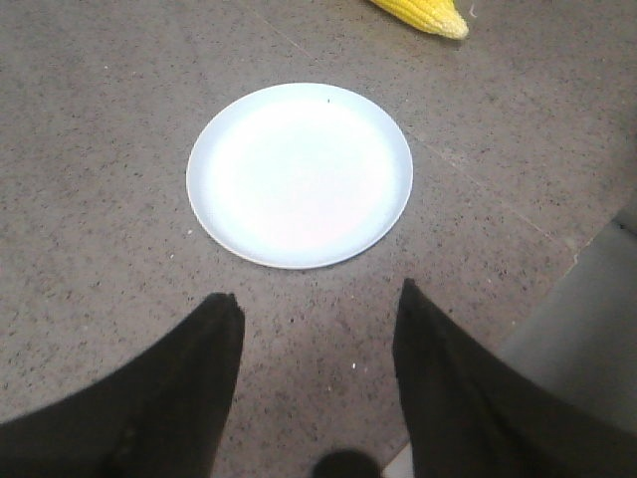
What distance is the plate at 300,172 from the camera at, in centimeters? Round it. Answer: 42 centimeters
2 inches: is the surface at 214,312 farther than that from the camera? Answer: yes
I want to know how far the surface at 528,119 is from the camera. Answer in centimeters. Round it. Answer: 44 centimeters
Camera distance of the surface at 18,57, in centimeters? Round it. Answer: 50 centimeters
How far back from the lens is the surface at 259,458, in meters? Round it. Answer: 0.31 meters
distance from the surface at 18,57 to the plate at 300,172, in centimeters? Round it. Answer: 33 centimeters
